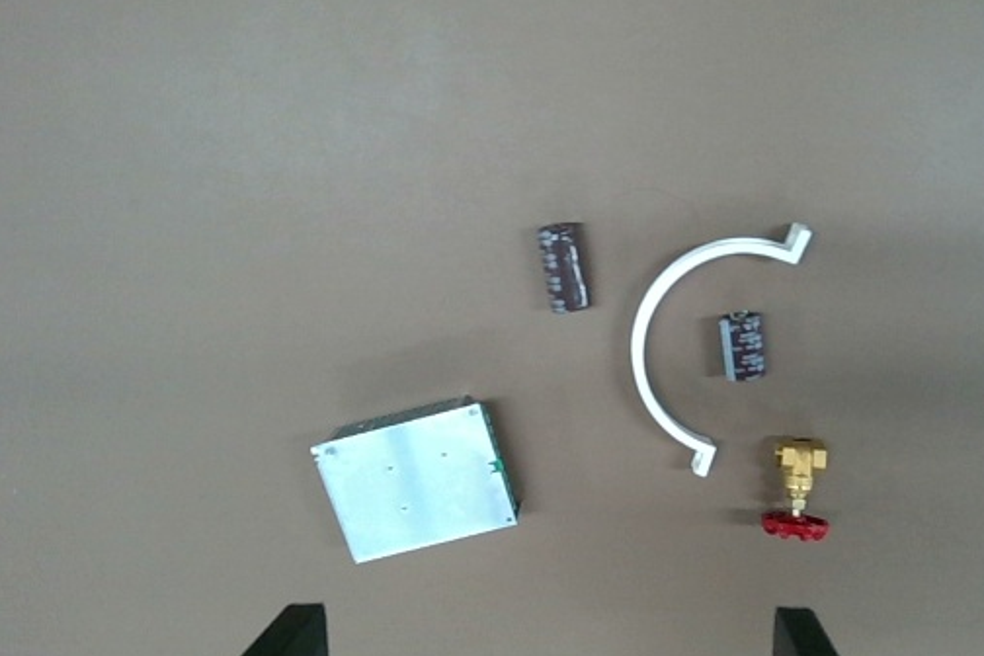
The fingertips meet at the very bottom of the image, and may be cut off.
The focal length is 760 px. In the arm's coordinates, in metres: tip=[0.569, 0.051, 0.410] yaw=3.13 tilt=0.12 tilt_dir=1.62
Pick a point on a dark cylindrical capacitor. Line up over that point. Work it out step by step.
Dark cylindrical capacitor: pixel (563, 256)
Where the gripper would land: (579, 334)
Offset right in the image ≈ -0.010 m
Offset up in the image ≈ 0.061 m
Image right, in the arm's axes = (cos(yaw), sin(yaw)) = (cos(3.13), sin(3.13)) = (-1.000, 0.012)
Image up, in the arm's axes = (-sin(yaw), cos(yaw)) = (-0.012, -1.000)
Move = offset right × image right + offset up × image up = -0.010 × (-1.000, 0.012) + 0.061 × (-0.012, -1.000) = (0.009, -0.061) m
Target = tip + move = (0.569, 0.051) + (0.009, -0.061) = (0.578, -0.010) m
Distance to move = √(0.009² + (-0.061)²) = 0.062 m
Already lined up (within 0.02 m)? 0.062 ≥ 0.02, so no
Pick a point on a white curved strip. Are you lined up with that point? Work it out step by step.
White curved strip: pixel (789, 252)
Where the gripper would land: (579, 334)
Offset right in the image ≈ 0.150 m
Offset up in the image ≈ 0.060 m
Image right, in the arm's axes = (cos(yaw), sin(yaw)) = (cos(3.13), sin(3.13)) = (-1.000, 0.012)
Image up, in the arm's axes = (-sin(yaw), cos(yaw)) = (-0.012, -1.000)
Move = offset right × image right + offset up × image up = 0.150 × (-1.000, 0.012) + 0.060 × (-0.012, -1.000) = (-0.151, -0.058) m
Target = tip + move = (0.569, 0.051) + (-0.151, -0.058) = (0.418, -0.007) m
Distance to move = √((-0.151)² + (-0.058)²) = 0.162 m
Lined up (within 0.02 m)? 0.162 ≥ 0.02, so no
